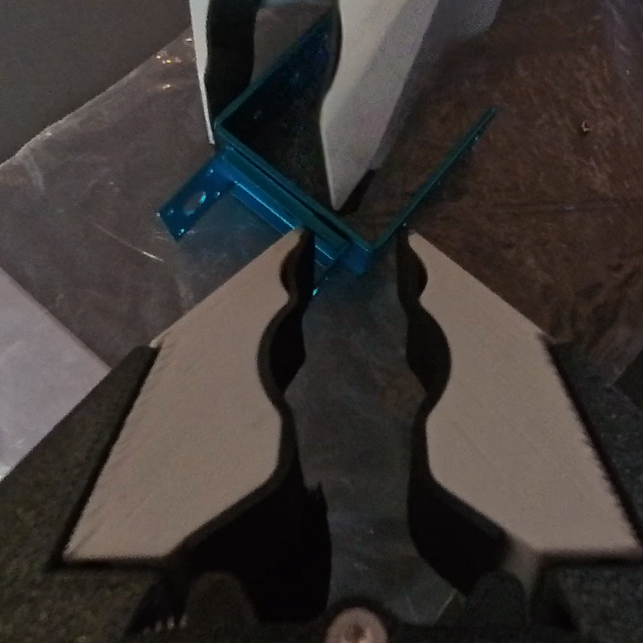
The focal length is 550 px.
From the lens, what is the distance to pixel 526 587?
0.063m

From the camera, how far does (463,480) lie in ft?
0.235

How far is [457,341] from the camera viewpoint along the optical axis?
9.4cm

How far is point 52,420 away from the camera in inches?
6.10

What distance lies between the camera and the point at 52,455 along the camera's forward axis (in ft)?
0.258

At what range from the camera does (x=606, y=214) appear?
173mm

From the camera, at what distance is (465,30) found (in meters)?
0.137

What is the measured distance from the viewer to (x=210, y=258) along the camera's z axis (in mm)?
165

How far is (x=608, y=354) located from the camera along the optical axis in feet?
0.541
